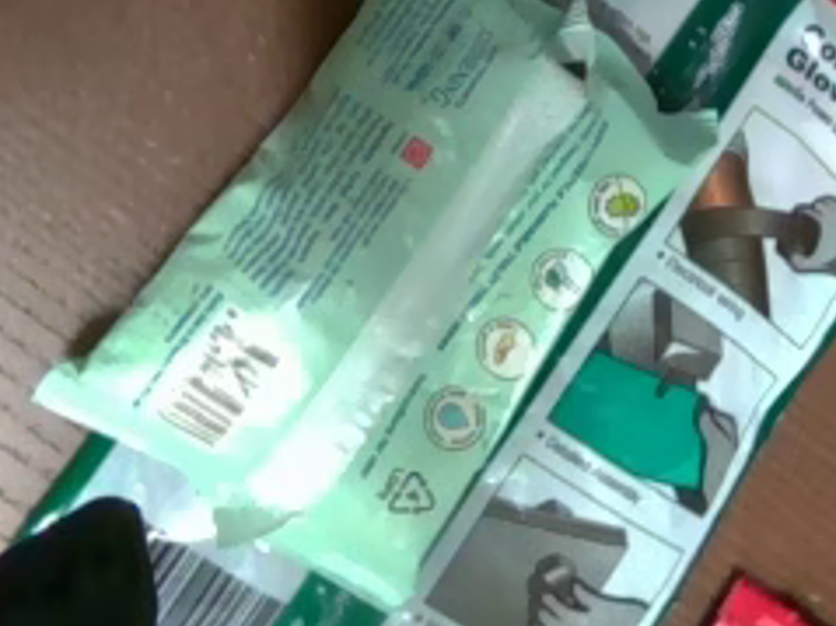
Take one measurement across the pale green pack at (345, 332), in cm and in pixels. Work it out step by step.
True span ≈ 12.2 cm
Edge pixels: (213, 505), (586, 20)
Span in the image = √((586 − 213)² + (505 − 20)²) = 612 px
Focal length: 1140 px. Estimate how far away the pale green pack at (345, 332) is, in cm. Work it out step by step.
Distance = focal length × true span ÷ span in the image = 1140 × 12.2 ÷ 612 = 22.7 cm
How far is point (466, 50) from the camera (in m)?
0.22
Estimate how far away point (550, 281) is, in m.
0.23
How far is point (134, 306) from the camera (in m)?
0.22
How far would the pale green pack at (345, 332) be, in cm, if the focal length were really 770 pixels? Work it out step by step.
Distance = focal length × true span ÷ span in the image = 770 × 12.2 ÷ 612 = 15.3 cm
